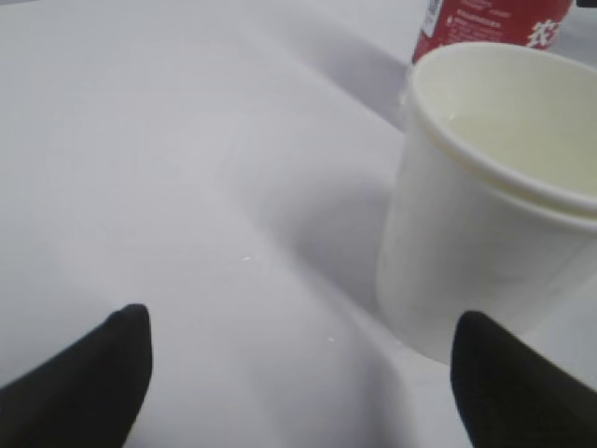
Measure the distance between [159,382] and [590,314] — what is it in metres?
0.158

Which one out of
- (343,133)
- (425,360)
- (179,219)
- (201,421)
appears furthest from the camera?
(343,133)

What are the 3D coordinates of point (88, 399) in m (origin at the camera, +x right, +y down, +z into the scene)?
(-0.039, 0.035, 0.086)

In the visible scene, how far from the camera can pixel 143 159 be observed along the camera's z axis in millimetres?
211

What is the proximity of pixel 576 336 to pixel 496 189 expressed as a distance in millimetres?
99

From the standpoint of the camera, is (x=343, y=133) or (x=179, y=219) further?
(x=343, y=133)

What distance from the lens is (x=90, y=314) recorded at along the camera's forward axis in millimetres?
151

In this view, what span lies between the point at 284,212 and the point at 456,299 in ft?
0.271

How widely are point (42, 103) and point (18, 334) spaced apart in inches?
5.34

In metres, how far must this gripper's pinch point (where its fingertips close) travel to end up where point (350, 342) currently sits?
0.040

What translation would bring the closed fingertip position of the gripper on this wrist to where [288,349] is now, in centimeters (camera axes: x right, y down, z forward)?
(-0.5, 1.4, 3.0)

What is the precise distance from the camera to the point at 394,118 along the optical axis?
10.39 inches

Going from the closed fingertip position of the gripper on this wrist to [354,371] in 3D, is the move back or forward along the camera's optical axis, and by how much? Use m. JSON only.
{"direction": "forward", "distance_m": 0.027}

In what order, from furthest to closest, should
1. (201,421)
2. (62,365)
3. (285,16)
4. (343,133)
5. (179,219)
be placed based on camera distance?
(285,16) → (343,133) → (179,219) → (201,421) → (62,365)

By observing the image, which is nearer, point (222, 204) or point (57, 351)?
point (57, 351)

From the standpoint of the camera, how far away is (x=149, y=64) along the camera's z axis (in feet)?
0.900

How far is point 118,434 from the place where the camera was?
101mm

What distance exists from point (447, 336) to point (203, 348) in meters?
0.079

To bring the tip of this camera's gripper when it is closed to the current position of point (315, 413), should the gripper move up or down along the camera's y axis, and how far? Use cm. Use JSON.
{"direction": "down", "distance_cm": 2.9}

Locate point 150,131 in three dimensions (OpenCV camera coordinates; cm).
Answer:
(-7.3, -3.8, 22.7)

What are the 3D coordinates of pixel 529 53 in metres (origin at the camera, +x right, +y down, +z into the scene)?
(0.070, -0.047, 0.141)

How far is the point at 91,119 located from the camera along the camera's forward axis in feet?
0.748

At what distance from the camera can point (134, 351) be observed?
10.6 centimetres

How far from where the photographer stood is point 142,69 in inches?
10.62

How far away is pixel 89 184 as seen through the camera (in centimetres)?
19.5

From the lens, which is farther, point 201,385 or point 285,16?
point 285,16

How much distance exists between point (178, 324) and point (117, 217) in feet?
0.185
